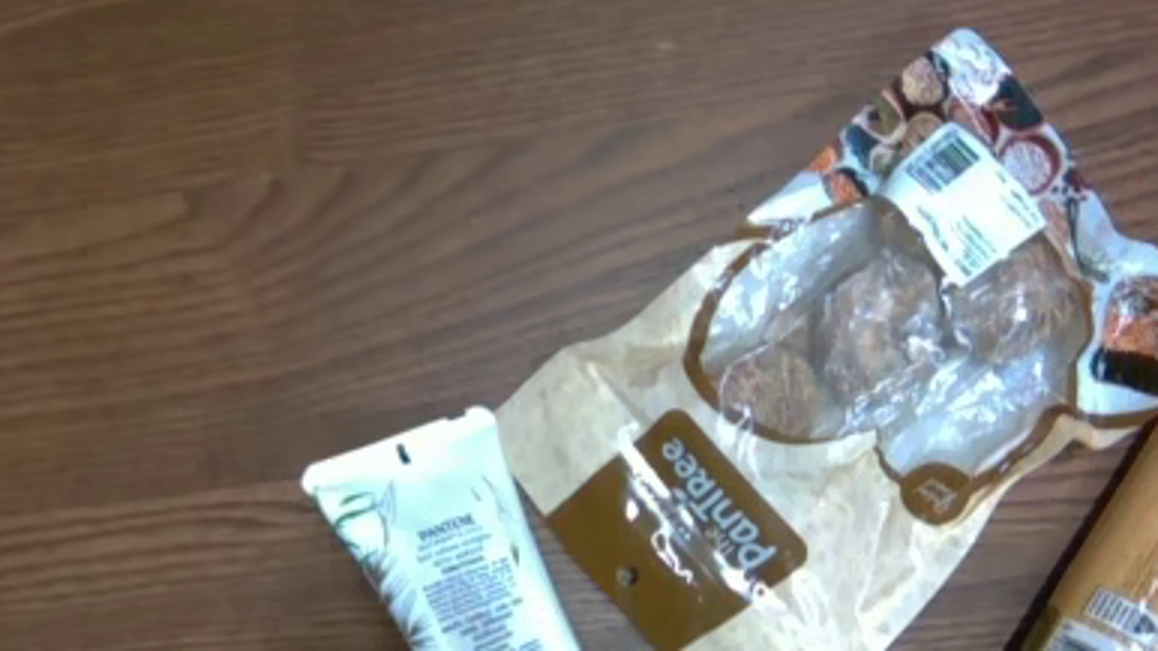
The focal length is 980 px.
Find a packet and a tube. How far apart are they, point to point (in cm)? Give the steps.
Packet: pixel (766, 445), depth: about 33.5 cm
Tube: pixel (415, 496), depth: about 34.6 cm
Gap in the image plane: about 12.3 cm
Depth gap = 34.6 - 33.5 = 1.1 cm
Distance = sqrt(gap in the image plane^2 + depth gap^2) = sqrt(12.3^2 + 1.1^2) = 12.3 cm
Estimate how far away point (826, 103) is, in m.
0.378
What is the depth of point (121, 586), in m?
0.381
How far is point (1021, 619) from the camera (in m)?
0.353
